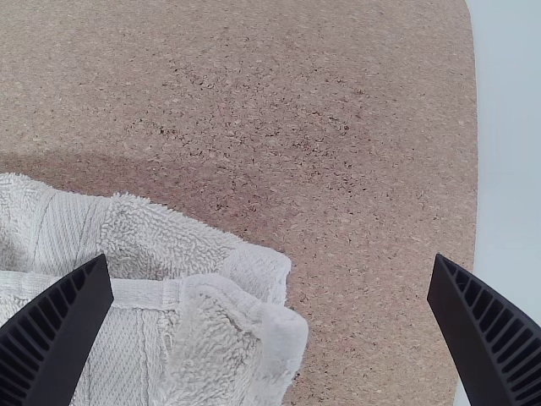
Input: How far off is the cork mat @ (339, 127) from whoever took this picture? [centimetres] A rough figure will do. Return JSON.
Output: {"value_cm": 17}
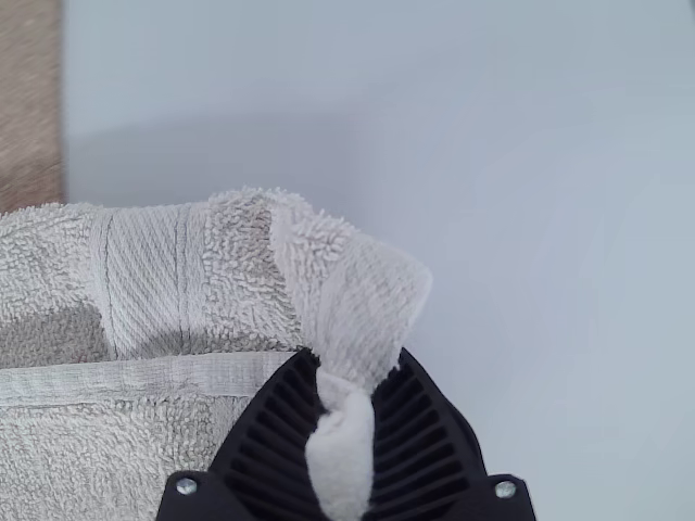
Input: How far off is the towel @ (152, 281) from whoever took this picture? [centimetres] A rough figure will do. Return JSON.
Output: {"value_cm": 13}
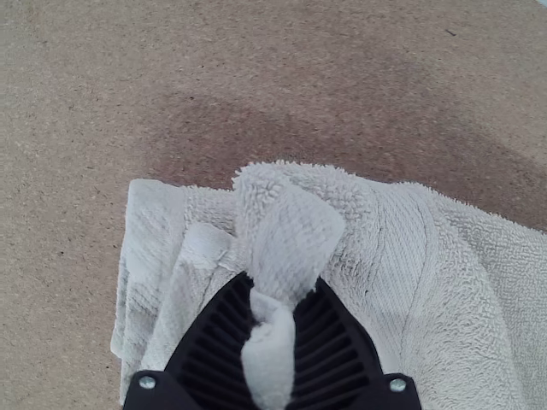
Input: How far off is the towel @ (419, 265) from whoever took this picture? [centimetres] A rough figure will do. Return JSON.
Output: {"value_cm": 16}
